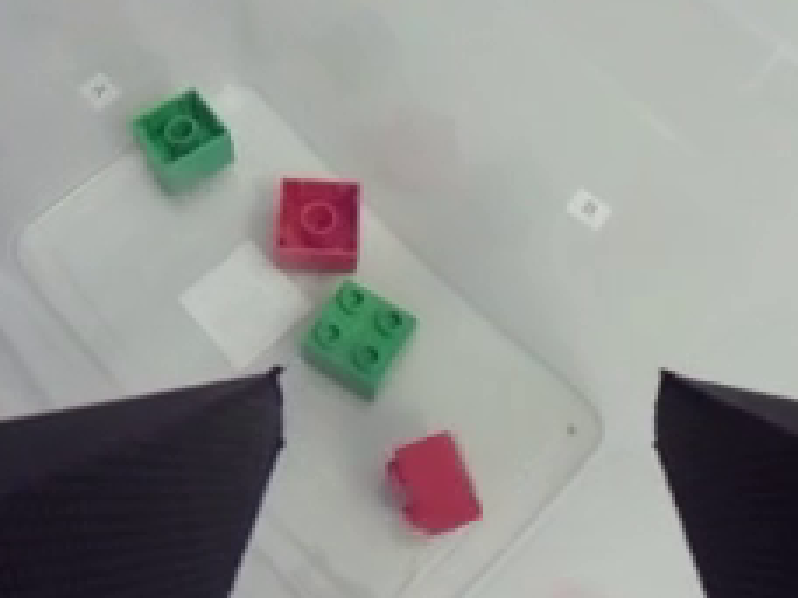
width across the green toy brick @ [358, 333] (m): 0.032
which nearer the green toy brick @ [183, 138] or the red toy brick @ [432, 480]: red toy brick
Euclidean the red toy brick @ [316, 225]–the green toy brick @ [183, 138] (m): 0.071
